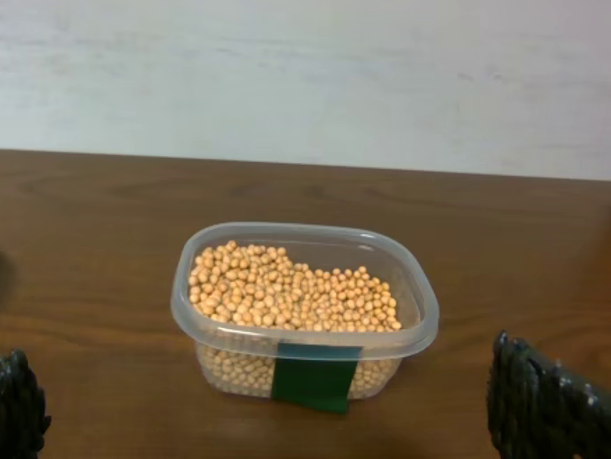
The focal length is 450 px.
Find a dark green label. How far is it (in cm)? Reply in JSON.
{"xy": [313, 377], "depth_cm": 27.1}
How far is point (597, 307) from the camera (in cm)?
40.0
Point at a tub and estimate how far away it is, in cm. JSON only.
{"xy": [302, 233], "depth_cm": 33.6}
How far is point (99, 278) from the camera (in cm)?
38.9
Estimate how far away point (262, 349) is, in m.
0.243
